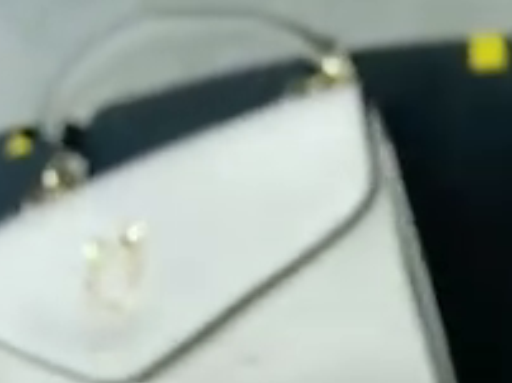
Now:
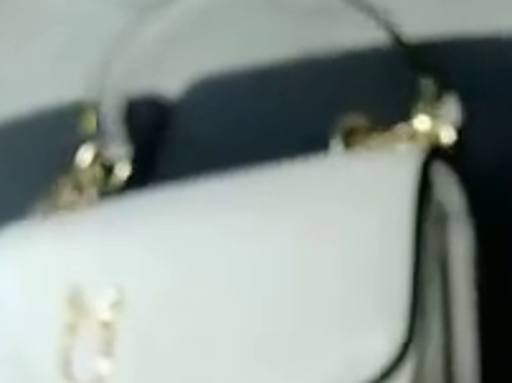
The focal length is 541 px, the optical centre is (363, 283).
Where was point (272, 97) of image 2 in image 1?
[168, 114]
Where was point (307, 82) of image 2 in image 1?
[194, 101]
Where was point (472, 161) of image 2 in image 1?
hidden
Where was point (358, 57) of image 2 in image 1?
[230, 78]
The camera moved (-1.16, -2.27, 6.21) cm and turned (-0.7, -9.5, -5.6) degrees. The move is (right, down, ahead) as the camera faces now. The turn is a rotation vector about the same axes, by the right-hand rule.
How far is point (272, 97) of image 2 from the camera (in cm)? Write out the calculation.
In image 1: (168, 114)
Lens distortion: too large to triangulate
Estimated depth ~ 19.6 cm
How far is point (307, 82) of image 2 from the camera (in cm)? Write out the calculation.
In image 1: (194, 101)
Lens distortion: too large to triangulate
Estimated depth ~ 19.0 cm
